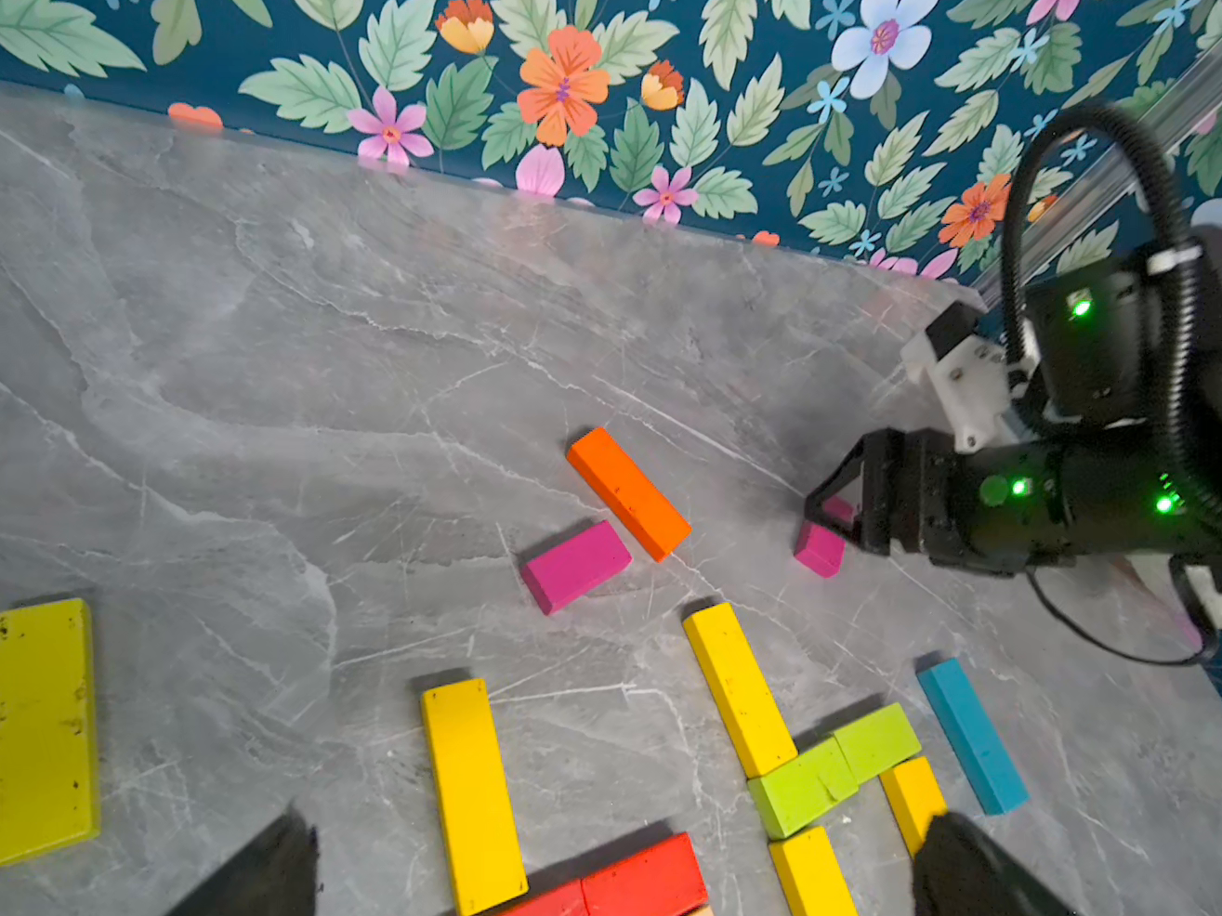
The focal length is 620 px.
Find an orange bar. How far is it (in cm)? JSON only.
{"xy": [602, 462], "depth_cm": 40.3}
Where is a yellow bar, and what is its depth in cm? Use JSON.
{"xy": [39, 702], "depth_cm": 24.0}
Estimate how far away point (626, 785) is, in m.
0.324
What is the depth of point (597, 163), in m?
0.535
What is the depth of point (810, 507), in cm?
39.0
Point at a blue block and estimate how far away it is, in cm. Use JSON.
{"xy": [992, 776], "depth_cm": 40.0}
